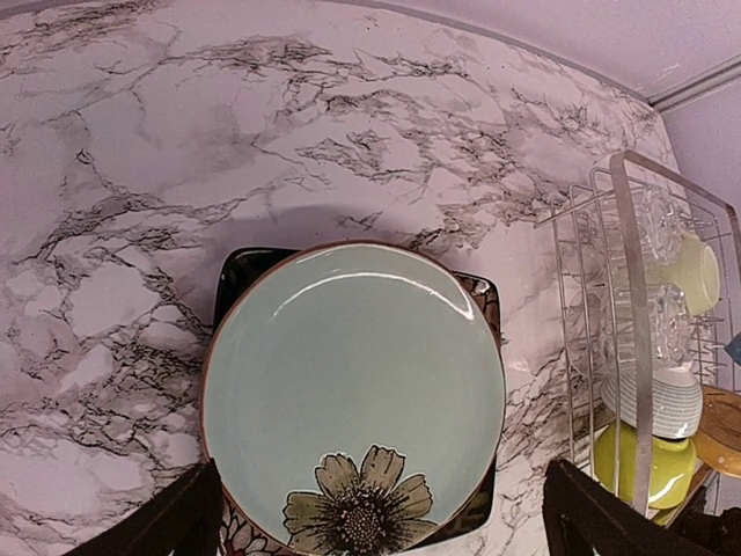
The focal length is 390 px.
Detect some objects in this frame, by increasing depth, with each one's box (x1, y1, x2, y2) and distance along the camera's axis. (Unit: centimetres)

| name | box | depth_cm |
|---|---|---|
| black tray | [213, 248, 501, 555] | 20.6 |
| light green plate | [201, 243, 505, 556] | 22.8 |
| yellow-green bowl | [595, 423, 696, 510] | 24.0 |
| clear drinking glass | [615, 284, 694, 367] | 24.6 |
| clear drinking glass | [600, 185, 683, 270] | 25.4 |
| white ribbed bowl | [601, 370, 703, 439] | 25.4 |
| pale yellow cup | [646, 233, 720, 315] | 25.6 |
| clear drinking glass | [565, 290, 611, 378] | 34.8 |
| clear drinking glass | [559, 211, 607, 284] | 37.2 |
| metal dish rack | [536, 151, 741, 517] | 53.1 |

